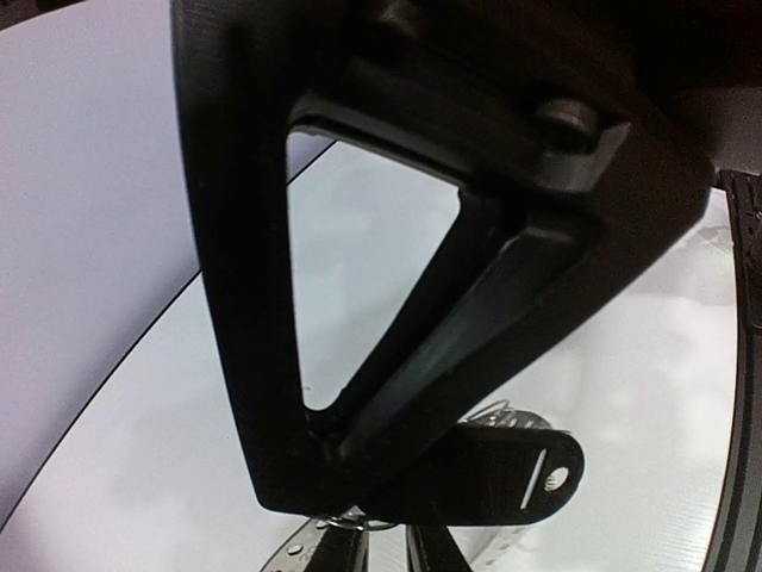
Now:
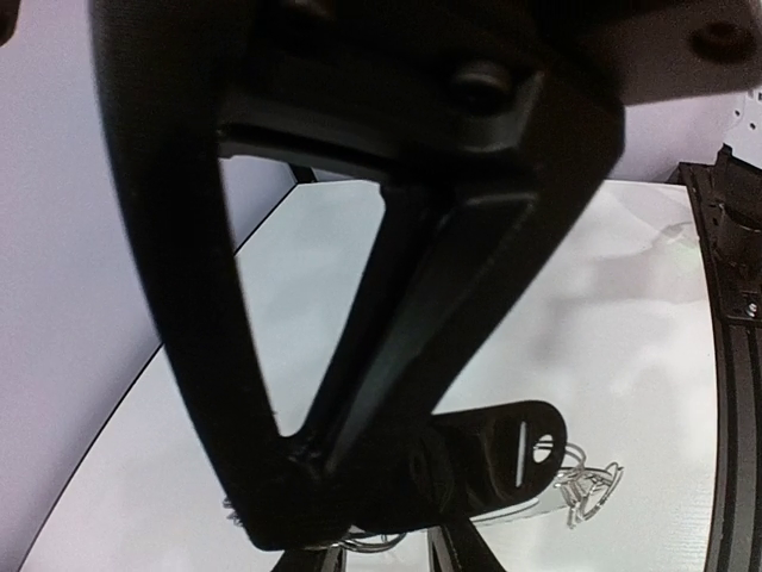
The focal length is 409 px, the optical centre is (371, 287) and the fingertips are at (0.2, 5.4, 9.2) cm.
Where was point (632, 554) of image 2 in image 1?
[633, 546]
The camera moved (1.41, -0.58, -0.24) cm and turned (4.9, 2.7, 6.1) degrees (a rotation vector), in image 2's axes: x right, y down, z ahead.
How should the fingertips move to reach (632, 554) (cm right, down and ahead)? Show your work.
Same point in image 1: (633, 546)
Lens distortion: too large to triangulate
Depth ≈ 21.2 cm
Right of the camera ≈ 19.2 cm
Down from the camera ≈ 19.6 cm
From the fingertips = (right, down, depth) − fingertips = (19.2, 19.6, 21.2) − (0.2, 5.4, 9.2) = (19.0, 14.2, 12.0) cm
If I closed now, would that point be between the fingertips? no
